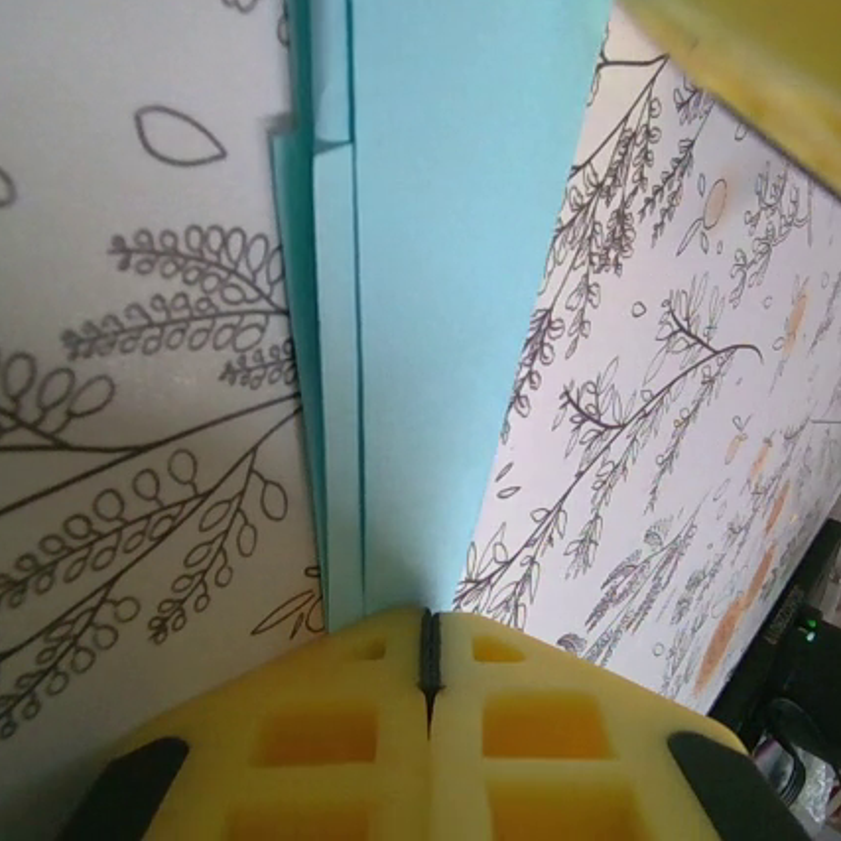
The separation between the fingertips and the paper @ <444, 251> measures 50 millimetres.
